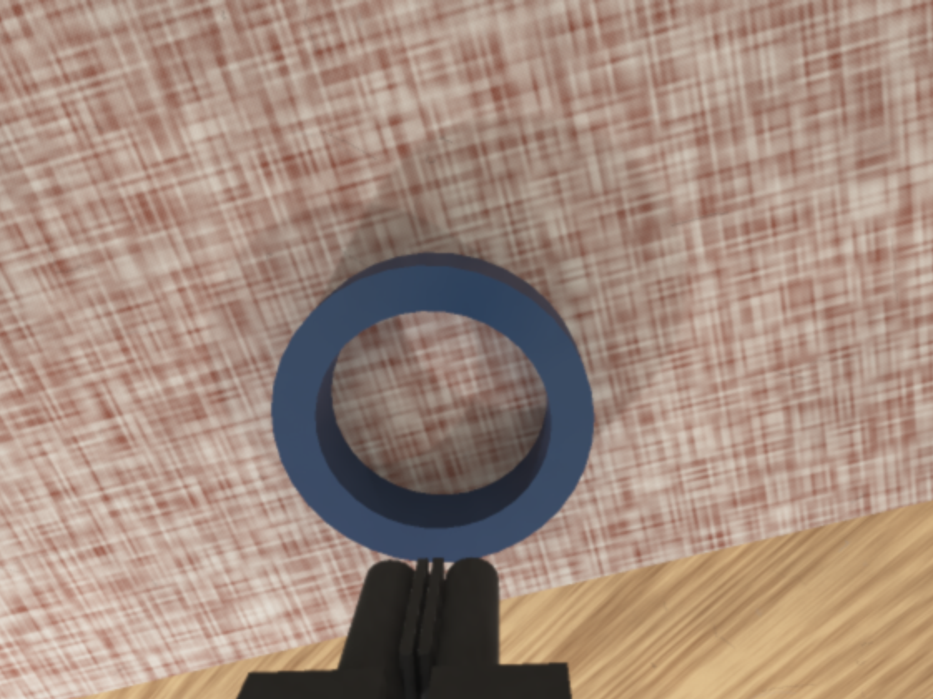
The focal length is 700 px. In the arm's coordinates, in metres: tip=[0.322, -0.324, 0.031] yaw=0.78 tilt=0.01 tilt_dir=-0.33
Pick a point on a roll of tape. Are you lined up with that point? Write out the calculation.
Roll of tape: pixel (396, 506)
Where the gripper would land: (460, 396)
Offset right in the picture ≈ -0.024 m
Offset up in the picture ≈ -0.035 m
Picture right, in the arm's axes = (cos(yaw), sin(yaw)) = (cos(0.78), sin(0.78)) = (0.711, 0.703)
Picture up, in the arm's axes = (-sin(yaw), cos(yaw)) = (-0.703, 0.711)
Move = offset right × picture right + offset up × picture up = -0.024 × (0.711, 0.703) + (-0.035) × (-0.703, 0.711) = (0.008, -0.042) m
New position = tip + move = (0.322, -0.324) + (0.008, -0.042) = (0.330, -0.366) m
Length of the move = √(0.008² + (-0.042)²) = 0.043 m
Lined up (within 0.02 m)? 0.043 ≥ 0.02, so no
